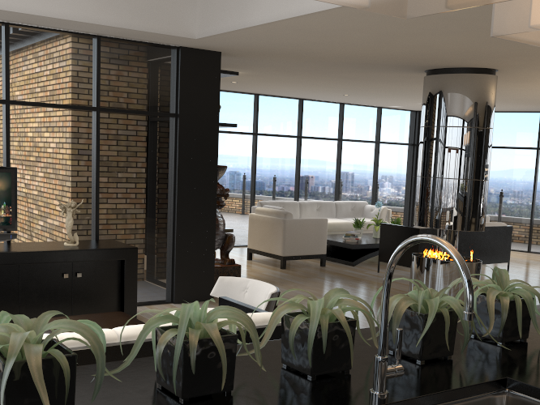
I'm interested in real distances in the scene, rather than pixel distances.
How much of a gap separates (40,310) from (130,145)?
78.7 inches

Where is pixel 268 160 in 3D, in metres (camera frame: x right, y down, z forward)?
(-0.02, -0.76, 13.21)

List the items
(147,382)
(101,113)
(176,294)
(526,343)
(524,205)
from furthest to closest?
(524,205) → (176,294) → (101,113) → (526,343) → (147,382)

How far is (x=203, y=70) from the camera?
25.5ft

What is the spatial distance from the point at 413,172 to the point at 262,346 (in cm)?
1369

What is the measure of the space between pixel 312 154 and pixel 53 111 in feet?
24.0

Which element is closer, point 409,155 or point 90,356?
point 90,356

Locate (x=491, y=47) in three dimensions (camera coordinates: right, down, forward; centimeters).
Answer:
(205, -143, 668)

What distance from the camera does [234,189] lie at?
12.9m

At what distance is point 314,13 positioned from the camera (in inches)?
219

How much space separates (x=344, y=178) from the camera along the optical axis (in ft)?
46.7

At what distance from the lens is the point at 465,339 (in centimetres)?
203

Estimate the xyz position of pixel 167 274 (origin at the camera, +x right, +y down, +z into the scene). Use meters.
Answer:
(-1.12, 0.80, 7.82)

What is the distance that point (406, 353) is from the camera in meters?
2.08

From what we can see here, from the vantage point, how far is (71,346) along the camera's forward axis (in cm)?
322

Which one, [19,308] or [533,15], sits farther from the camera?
[19,308]

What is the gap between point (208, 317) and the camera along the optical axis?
1.76m

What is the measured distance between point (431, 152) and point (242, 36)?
2.83 m

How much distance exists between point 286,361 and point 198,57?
20.2ft

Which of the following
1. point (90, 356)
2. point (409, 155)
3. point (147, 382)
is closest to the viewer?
point (147, 382)

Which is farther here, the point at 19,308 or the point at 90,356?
the point at 19,308

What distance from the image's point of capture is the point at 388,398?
172 cm

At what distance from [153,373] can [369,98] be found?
11.3m
